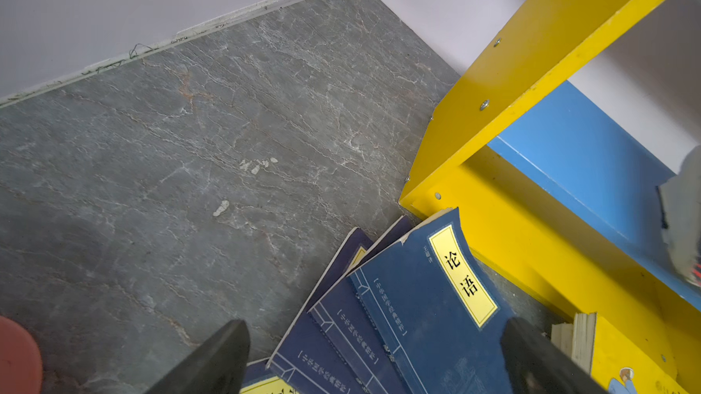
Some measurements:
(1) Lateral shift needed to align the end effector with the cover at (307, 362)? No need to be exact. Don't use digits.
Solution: left by four centimetres
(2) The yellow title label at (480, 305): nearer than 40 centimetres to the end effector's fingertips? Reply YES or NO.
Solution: YES
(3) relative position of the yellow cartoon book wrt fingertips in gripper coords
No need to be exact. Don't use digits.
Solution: right by twenty-six centimetres, down by nineteen centimetres and forward by ten centimetres
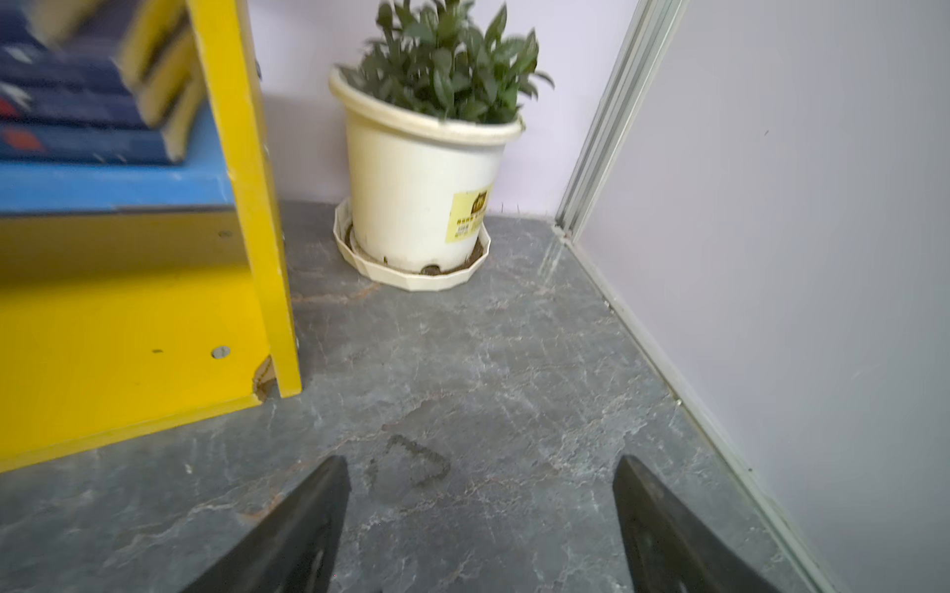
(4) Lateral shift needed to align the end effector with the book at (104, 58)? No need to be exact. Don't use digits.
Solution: left by eleven centimetres
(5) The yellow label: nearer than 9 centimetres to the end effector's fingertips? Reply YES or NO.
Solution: NO
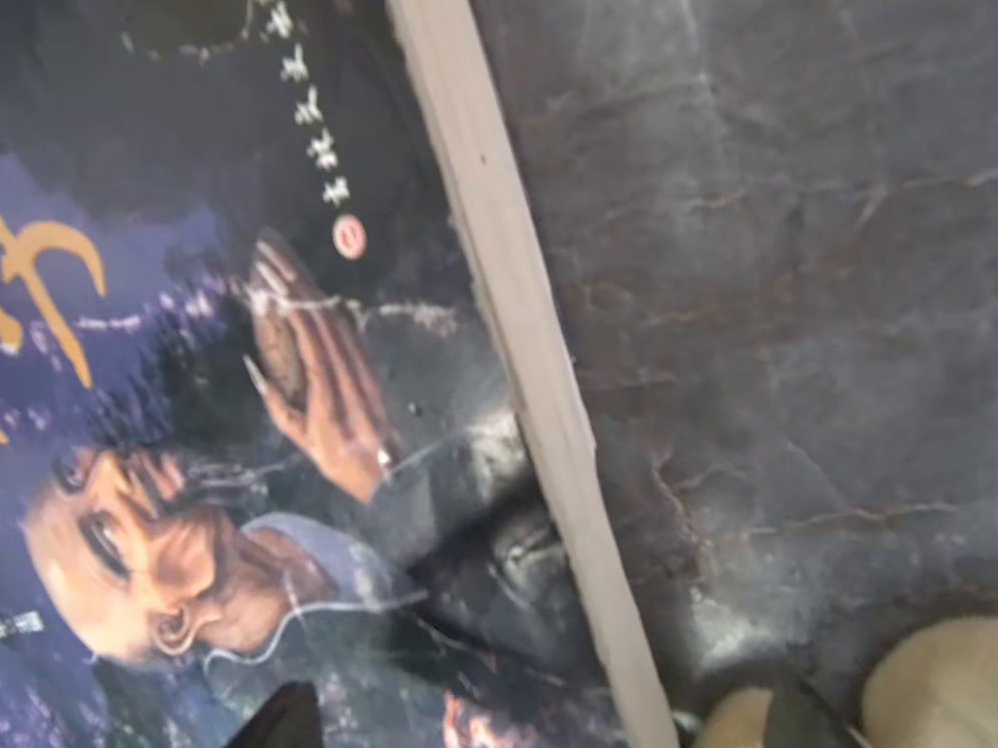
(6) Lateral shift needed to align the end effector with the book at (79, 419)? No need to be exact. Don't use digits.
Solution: left by eight centimetres
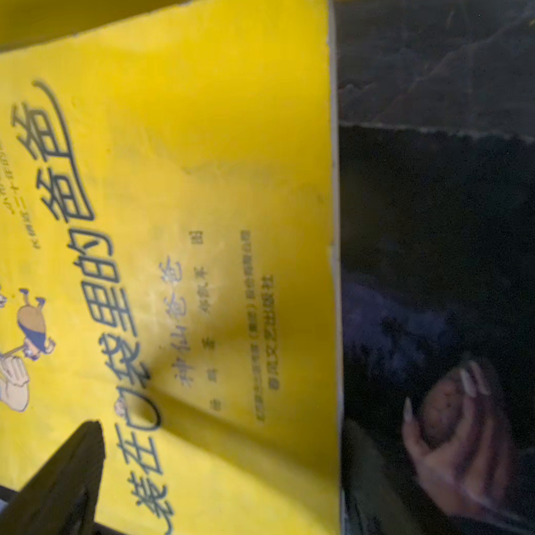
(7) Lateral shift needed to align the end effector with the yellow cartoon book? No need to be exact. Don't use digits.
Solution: left by five centimetres
